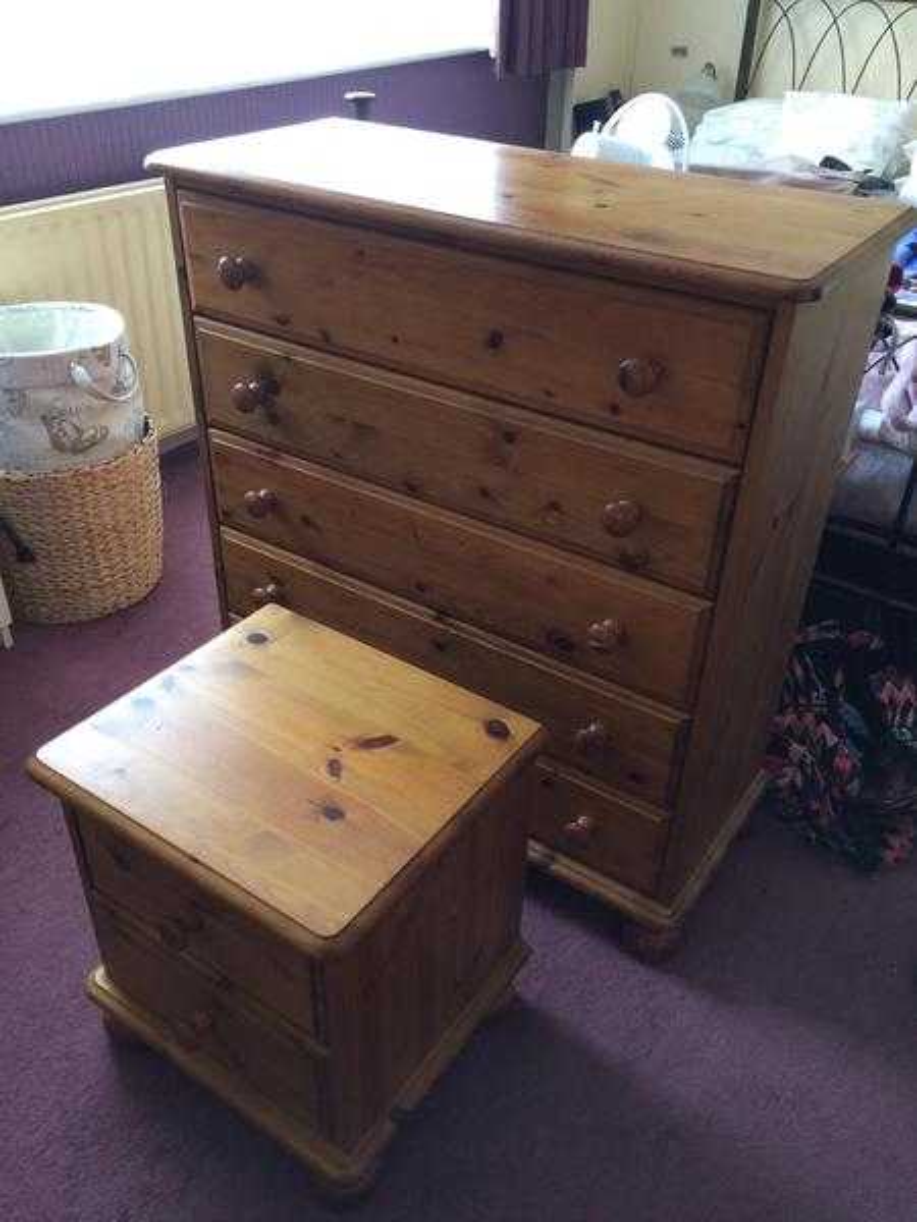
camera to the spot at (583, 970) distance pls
220.0cm
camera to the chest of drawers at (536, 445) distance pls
189.0cm
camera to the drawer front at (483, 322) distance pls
185.2cm
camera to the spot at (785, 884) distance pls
234.6cm
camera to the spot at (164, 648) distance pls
280.6cm
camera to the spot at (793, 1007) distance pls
215.7cm
